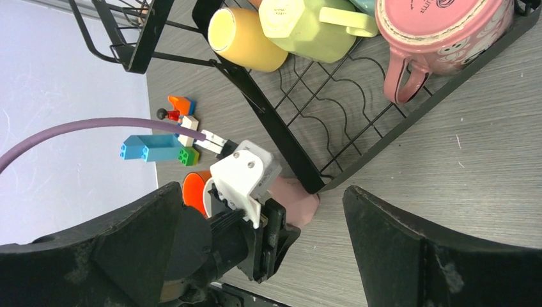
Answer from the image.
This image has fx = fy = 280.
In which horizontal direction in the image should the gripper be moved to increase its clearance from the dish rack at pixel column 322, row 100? Left
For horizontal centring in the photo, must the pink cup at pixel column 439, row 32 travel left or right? Left
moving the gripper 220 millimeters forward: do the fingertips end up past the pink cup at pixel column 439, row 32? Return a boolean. True
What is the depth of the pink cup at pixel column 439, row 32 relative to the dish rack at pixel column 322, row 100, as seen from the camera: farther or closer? Closer
